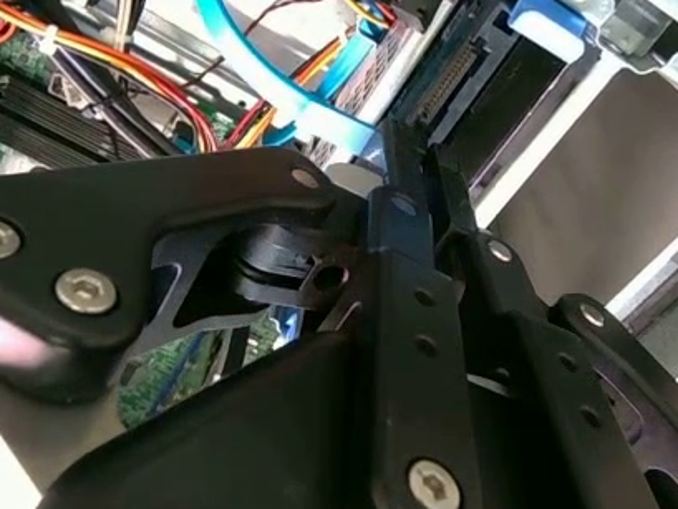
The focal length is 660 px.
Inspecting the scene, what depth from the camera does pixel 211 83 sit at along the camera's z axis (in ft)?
1.028

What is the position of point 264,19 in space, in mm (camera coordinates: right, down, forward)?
(-34, -109, 298)

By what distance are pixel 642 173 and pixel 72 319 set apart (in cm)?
19.1

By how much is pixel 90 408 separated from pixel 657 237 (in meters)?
0.149

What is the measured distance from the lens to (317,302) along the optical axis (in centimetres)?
11.1

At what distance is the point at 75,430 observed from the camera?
2.77 inches

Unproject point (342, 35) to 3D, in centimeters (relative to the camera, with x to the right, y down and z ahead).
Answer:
(0.1, -7.8, 22.8)

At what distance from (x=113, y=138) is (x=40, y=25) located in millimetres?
106

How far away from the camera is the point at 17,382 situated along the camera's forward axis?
0.071 metres

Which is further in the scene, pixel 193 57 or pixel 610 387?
pixel 193 57

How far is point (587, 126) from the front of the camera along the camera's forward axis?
0.266 m

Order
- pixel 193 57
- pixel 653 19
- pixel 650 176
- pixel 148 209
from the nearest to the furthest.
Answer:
pixel 148 209, pixel 653 19, pixel 650 176, pixel 193 57

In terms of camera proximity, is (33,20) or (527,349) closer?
(527,349)

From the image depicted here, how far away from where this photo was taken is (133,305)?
0.074 metres

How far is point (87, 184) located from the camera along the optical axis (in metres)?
0.087

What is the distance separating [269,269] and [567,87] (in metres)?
0.087

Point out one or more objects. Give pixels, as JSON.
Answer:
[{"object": "blue flat cable", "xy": [267, 83]}]

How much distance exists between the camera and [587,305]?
0.120 metres
